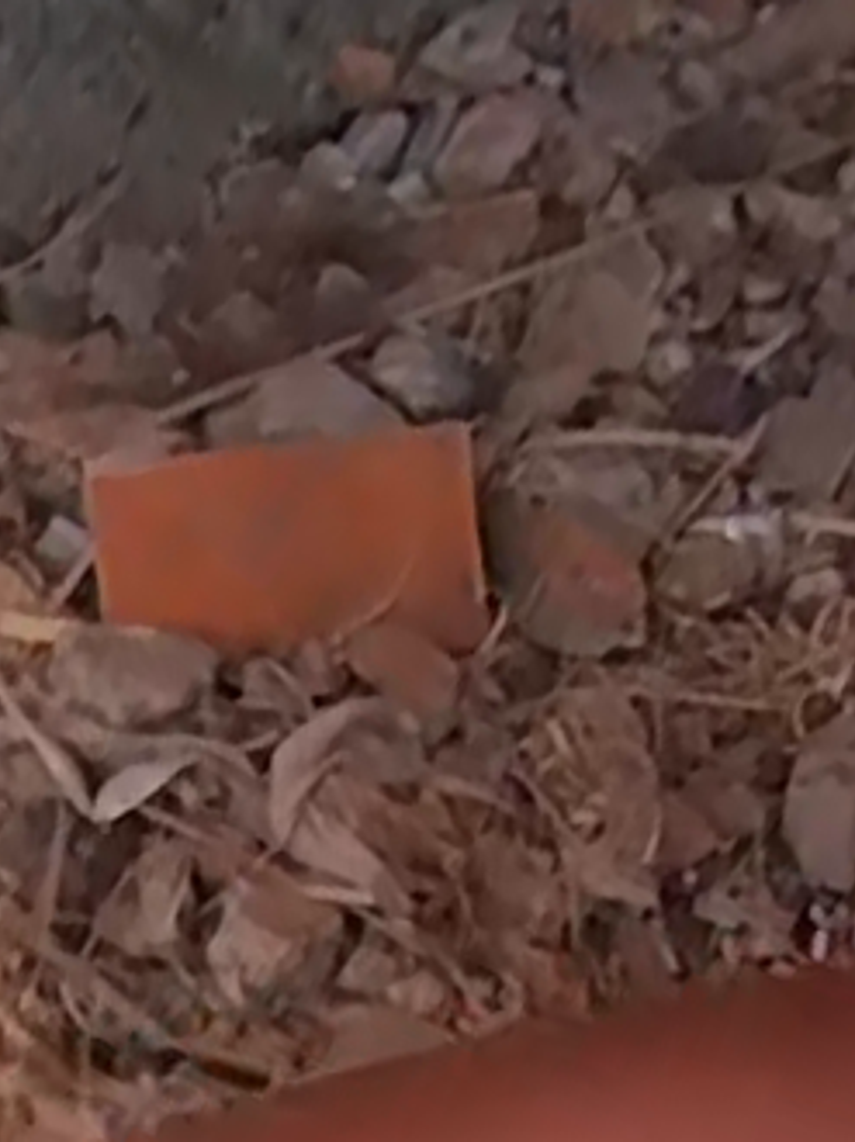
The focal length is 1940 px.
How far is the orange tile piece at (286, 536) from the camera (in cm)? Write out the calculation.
Endpoints: (96, 577), (481, 538)
Real size ≈ 20.3 cm
Apparent size = √((481 − 96)² + (577 − 538)²) = 387 px
Depth = focal length × real size ÷ apparent size = 1940 × 20.3 ÷ 387 = 101.8 cm
